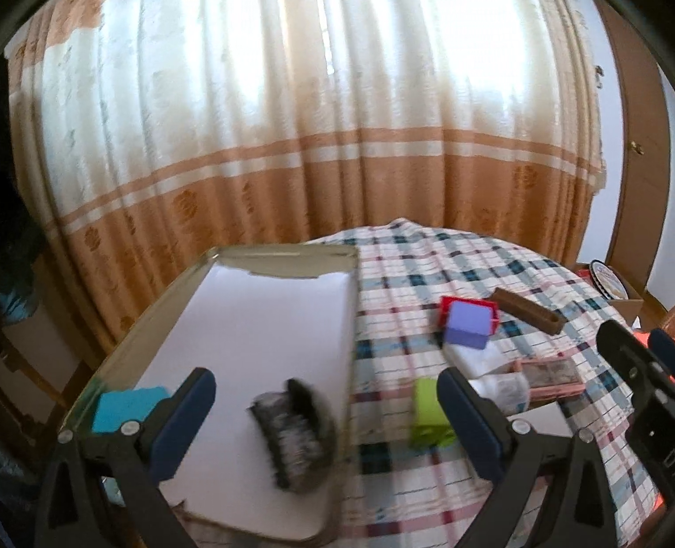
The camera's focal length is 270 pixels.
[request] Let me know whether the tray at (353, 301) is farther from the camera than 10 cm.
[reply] yes
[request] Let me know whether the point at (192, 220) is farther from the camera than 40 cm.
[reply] yes
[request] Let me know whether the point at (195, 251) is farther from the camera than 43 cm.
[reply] yes
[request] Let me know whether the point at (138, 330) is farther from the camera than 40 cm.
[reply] no
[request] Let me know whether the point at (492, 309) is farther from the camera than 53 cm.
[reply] no
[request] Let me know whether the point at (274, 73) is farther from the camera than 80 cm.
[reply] no
